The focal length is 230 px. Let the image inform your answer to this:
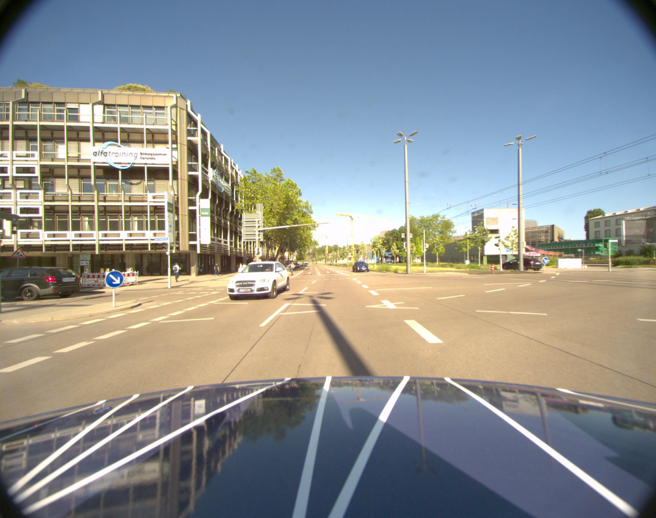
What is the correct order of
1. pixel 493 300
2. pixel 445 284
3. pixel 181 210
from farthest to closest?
pixel 181 210 → pixel 445 284 → pixel 493 300

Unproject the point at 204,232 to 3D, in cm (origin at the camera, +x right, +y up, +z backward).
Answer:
(-1434, 339, -2640)

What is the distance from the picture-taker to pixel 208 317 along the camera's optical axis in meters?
7.20

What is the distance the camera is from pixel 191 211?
88.2ft

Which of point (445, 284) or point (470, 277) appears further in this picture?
point (470, 277)

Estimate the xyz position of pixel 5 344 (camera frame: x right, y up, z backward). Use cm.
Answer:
(-707, -181, -504)

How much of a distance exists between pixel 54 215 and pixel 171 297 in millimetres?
25187

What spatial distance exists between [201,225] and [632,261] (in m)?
64.0

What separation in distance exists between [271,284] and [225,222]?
3112 cm

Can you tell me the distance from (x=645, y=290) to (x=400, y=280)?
10908mm

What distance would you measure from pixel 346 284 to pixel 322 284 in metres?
2.02

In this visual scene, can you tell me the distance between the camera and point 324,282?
1869 centimetres

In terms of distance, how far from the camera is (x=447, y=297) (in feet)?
30.1

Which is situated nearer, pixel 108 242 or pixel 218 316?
pixel 218 316

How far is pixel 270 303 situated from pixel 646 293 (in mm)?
14378

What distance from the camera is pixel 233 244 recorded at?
135 feet

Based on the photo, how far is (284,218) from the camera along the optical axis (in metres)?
35.4

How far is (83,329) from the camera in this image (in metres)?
6.15

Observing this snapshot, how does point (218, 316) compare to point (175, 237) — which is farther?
point (175, 237)

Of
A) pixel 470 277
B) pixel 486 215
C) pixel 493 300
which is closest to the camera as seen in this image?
pixel 493 300

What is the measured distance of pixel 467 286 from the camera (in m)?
12.0

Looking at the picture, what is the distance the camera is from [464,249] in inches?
2097

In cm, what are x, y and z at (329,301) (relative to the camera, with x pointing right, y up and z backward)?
(2, -158, -921)
